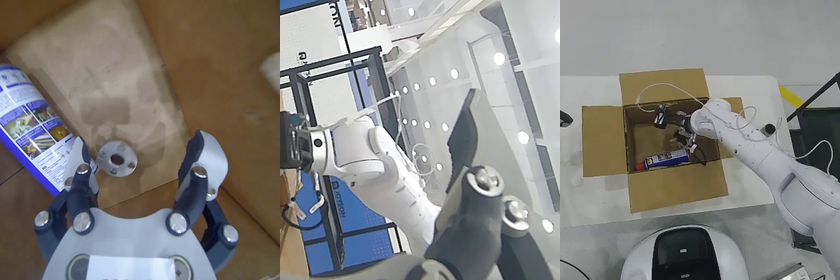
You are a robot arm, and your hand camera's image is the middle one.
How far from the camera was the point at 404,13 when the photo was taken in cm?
635.6

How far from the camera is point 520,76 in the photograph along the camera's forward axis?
6215mm

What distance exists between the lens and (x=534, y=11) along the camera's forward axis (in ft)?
18.035

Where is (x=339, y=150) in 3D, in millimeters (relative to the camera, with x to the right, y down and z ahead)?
(-122, 20, 479)

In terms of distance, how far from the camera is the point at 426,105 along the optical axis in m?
7.595

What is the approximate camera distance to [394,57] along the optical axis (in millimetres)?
6890

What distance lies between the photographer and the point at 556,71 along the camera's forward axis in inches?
217.14

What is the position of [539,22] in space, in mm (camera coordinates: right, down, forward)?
(1956, -1936, 5479)

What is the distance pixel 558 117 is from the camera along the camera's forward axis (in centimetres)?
575.2

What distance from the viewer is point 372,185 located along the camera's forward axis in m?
0.514

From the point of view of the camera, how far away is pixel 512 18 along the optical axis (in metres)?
5.860

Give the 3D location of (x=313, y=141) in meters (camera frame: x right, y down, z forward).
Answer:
(-0.157, 0.006, 0.450)
